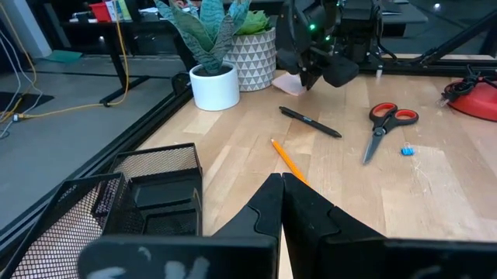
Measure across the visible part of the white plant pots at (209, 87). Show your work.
True size ≈ 9.7 cm
Endpoints: (193, 91), (238, 82)
Size in the image = √((238 − 193)² + (91 − 82)²) = 46 px
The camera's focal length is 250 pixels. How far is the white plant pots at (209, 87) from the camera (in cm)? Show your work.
Distance from the camera = focal length × true size ÷ size in the image = 250 × 9.7 ÷ 46 = 52.7 cm
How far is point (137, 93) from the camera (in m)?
2.802
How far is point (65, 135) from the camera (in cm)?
215.6
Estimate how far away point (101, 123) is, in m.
2.280
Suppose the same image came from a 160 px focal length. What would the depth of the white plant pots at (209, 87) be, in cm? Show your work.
Distance from the camera = focal length × true size ÷ size in the image = 160 × 9.7 ÷ 46 = 33.7 cm
